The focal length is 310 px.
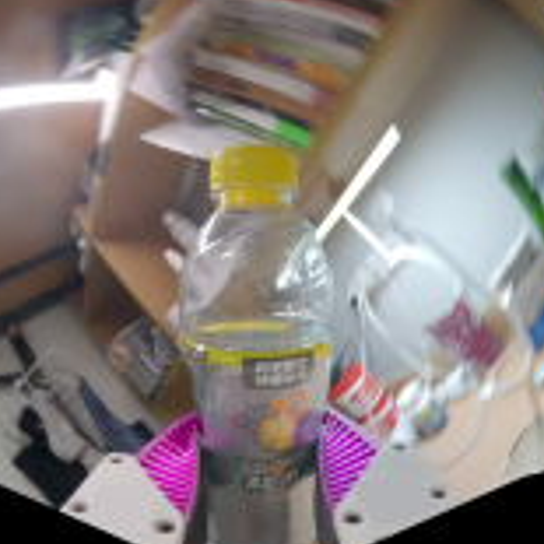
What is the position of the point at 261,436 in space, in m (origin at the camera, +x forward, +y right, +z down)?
(0.090, -0.003, 0.054)

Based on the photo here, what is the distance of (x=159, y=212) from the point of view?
801 mm

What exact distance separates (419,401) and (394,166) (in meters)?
0.492

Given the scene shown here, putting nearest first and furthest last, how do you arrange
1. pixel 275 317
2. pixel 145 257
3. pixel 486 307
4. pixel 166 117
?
pixel 275 317 → pixel 486 307 → pixel 166 117 → pixel 145 257

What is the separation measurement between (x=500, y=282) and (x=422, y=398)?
244mm

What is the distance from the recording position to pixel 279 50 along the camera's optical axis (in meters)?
0.336

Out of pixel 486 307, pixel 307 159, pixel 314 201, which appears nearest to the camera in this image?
pixel 307 159

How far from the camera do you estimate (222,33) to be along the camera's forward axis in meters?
0.360

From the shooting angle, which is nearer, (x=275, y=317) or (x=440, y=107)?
(x=275, y=317)

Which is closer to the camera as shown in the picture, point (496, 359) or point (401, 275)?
point (496, 359)

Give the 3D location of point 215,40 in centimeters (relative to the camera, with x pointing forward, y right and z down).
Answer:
(36.8, -8.0, -36.3)

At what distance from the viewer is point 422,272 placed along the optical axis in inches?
26.36

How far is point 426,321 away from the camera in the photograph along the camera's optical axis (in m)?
0.699

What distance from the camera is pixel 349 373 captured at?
25.14 inches

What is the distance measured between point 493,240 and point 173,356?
82.7cm

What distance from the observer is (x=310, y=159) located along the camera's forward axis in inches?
13.28

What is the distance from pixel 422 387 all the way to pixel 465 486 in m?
0.219

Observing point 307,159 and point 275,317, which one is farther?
point 307,159

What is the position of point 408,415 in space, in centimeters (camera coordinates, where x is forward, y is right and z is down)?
(47.3, 25.3, 25.7)

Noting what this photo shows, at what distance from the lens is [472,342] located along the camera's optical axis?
46.9 centimetres

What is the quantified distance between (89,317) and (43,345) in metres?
0.203

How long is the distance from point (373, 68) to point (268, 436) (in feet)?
1.120

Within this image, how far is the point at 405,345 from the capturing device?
747mm
